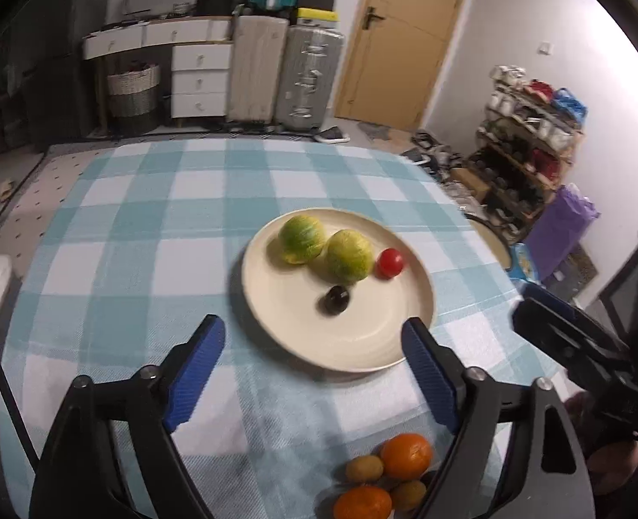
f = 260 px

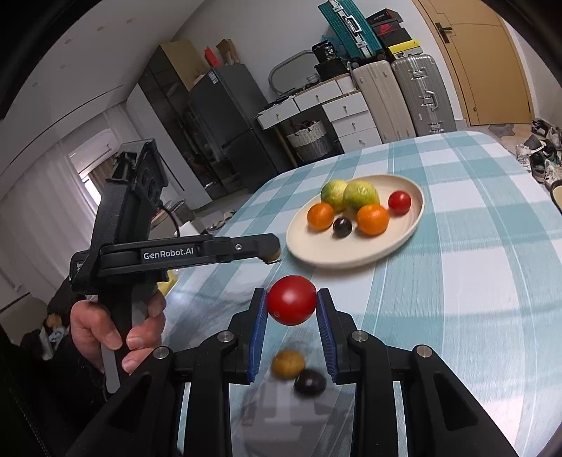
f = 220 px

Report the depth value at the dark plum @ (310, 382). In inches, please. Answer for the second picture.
6.2
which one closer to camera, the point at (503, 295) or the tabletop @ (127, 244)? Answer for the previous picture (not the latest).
tabletop @ (127, 244)
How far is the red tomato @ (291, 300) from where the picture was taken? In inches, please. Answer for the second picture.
4.8
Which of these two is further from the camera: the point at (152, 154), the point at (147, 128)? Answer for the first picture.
point at (147, 128)
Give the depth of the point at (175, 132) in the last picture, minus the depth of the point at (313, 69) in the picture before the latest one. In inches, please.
58.2
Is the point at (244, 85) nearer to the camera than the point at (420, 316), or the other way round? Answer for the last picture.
point at (420, 316)
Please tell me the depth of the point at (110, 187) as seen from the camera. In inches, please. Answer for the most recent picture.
3.6
